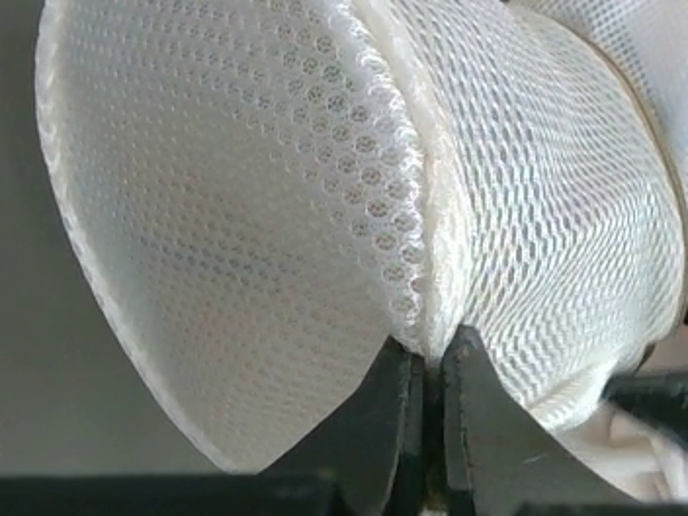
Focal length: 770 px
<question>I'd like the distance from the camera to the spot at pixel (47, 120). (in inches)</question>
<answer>8.8 in</answer>
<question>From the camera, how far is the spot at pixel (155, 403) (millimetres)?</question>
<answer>299 mm</answer>
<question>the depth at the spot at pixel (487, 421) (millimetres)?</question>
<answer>95 mm</answer>
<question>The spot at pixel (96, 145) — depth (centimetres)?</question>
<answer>21.2 cm</answer>
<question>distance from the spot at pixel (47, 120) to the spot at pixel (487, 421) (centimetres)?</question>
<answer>17.3 cm</answer>
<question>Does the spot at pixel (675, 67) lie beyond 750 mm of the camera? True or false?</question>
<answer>false</answer>
